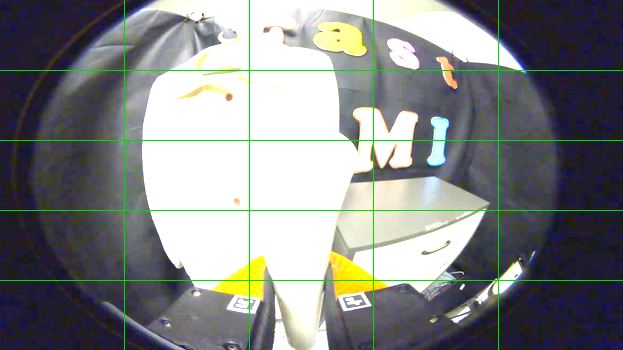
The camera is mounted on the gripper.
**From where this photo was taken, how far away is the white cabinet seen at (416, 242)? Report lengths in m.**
0.316 m

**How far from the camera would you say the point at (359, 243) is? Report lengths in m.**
0.296 m

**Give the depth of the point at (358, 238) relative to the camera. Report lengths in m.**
0.314 m

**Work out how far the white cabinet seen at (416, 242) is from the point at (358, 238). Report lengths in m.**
0.153 m

